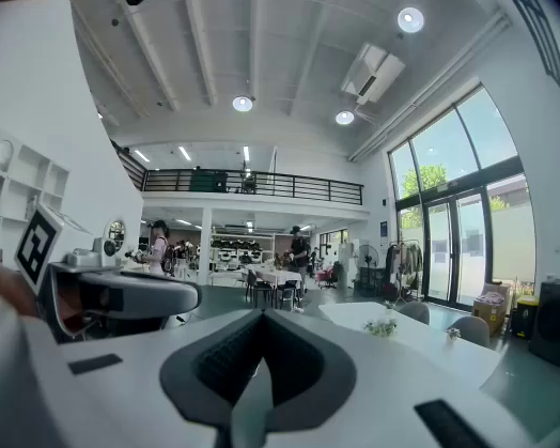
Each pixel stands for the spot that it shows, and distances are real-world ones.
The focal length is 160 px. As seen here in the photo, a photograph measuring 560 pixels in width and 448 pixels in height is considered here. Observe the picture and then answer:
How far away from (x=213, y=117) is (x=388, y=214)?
727.8 cm

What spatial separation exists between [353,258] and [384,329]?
575.1 cm

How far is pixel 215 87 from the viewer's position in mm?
4460

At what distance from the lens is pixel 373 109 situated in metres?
4.454

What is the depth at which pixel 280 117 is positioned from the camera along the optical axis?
5.818m

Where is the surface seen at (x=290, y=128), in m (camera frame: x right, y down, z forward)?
(0.445, -3.754, 5.926)

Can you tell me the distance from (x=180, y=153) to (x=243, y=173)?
389.5 centimetres

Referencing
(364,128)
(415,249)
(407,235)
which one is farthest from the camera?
(364,128)

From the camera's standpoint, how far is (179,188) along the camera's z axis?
5.170 metres

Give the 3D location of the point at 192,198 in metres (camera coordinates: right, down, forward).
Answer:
(-2.819, -0.861, 4.807)

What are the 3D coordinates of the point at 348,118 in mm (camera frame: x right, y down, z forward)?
(2170, -3270, 4391)

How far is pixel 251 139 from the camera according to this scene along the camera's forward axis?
569.9 cm

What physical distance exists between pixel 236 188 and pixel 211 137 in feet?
7.601

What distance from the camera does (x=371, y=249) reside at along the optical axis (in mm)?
4940

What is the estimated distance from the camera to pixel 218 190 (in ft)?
17.860

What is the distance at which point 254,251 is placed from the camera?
18.121 ft

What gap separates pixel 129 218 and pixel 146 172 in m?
3.575

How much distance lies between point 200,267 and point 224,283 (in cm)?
118.5

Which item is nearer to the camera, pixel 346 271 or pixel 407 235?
pixel 407 235

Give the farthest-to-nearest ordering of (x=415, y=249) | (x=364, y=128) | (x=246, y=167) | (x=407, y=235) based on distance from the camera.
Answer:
(x=246, y=167) → (x=364, y=128) → (x=407, y=235) → (x=415, y=249)

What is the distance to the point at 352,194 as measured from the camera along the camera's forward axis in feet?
20.571

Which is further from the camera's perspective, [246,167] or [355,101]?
[246,167]

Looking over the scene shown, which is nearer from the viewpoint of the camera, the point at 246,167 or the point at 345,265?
the point at 345,265
